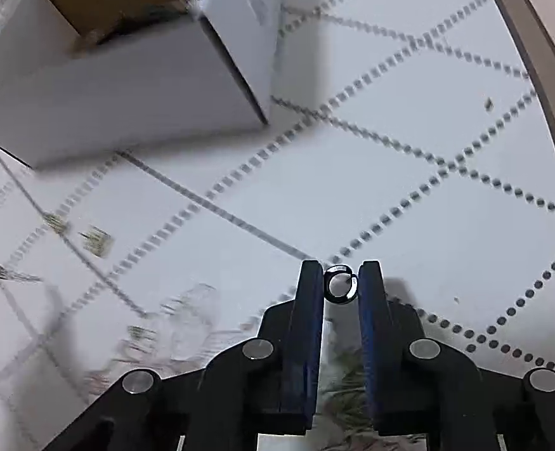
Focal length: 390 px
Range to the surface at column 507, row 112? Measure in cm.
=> Approx. 13.8 cm
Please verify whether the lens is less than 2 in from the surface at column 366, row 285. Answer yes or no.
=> No
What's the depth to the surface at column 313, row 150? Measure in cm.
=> Approx. 16.2 cm
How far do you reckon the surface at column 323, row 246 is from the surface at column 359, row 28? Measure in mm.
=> Approx. 112 mm
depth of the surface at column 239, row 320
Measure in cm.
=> Approx. 15.0 cm
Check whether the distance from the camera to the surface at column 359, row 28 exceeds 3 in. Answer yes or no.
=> Yes
